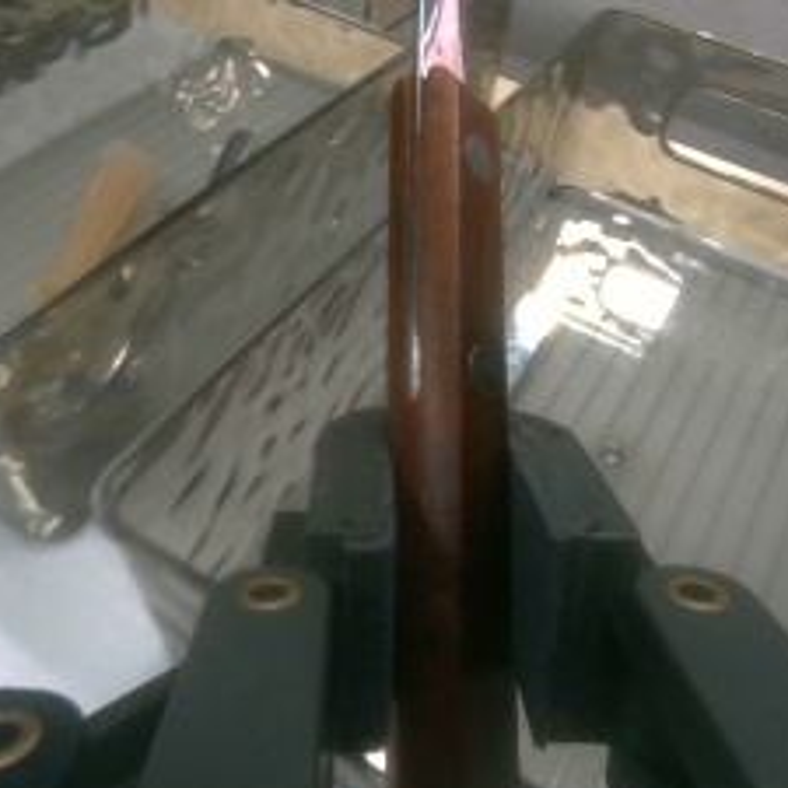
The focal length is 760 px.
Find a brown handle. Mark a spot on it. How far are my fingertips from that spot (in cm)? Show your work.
Where the fingertips would meet: at (433, 465), depth ≈ 11.2 cm
Brown handle: at (439, 316), depth ≈ 8.2 cm
Ahead = object depth - fingertip depth = 8.2 - 11.2 = -3.0 cm
Right of the fingertips ≈ -0.2 cm
Down from the fingertips ≈ -1.8 cm
Distance = sqrt(ahead^2 + right^2 + down^2) = sqrt((-3.0)^2 + (-0.2)^2 + (-1.8)^2) = 3.5 cm
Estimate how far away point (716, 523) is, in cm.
23.4
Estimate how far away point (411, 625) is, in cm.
7.3
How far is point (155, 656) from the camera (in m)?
0.198
